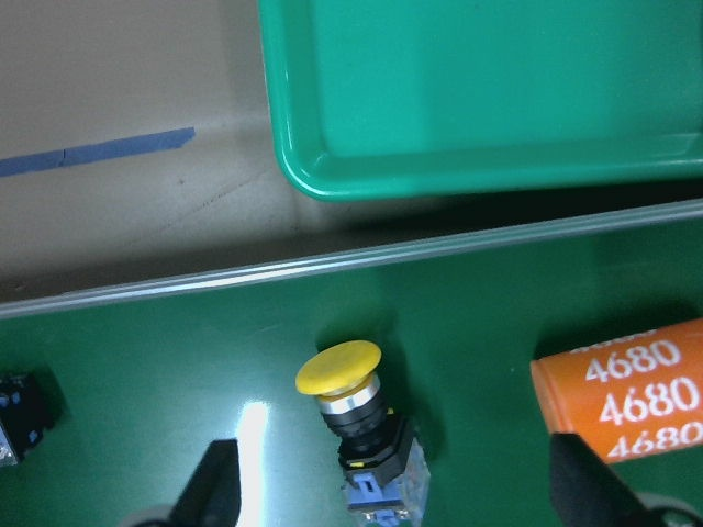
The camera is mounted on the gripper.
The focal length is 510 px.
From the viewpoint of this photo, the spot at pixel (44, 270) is 31 cm away.
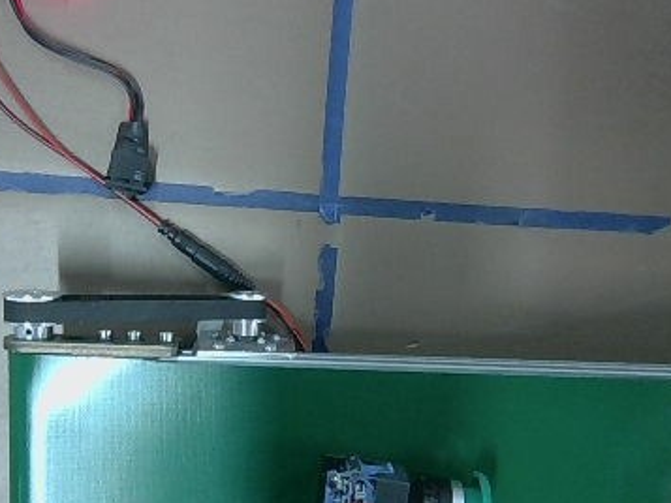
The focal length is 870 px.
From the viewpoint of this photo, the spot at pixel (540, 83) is 48 cm away.
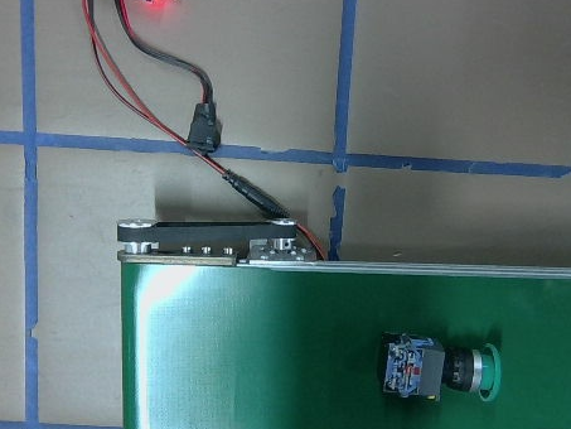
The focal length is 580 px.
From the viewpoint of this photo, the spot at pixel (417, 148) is 46 cm away.
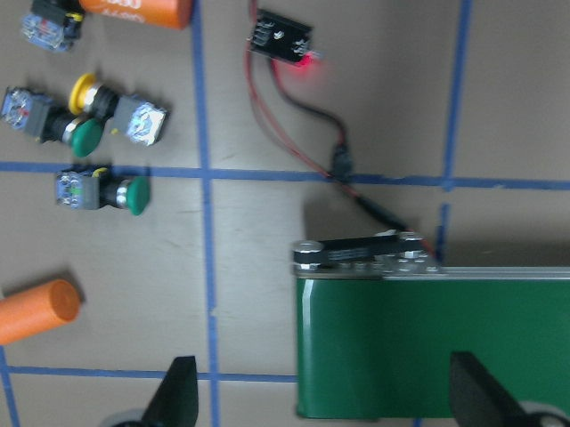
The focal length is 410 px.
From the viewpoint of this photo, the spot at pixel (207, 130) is 40 cm away.
